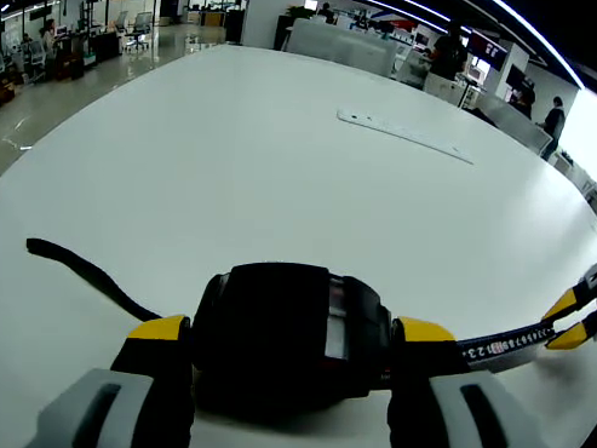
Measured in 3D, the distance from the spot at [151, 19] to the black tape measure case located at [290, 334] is 20.1 feet.
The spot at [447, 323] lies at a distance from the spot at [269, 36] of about 17.4 feet.
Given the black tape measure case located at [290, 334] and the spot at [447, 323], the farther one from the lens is the spot at [447, 323].
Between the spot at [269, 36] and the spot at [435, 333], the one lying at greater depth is the spot at [269, 36].
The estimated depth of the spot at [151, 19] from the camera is 10.9 feet.
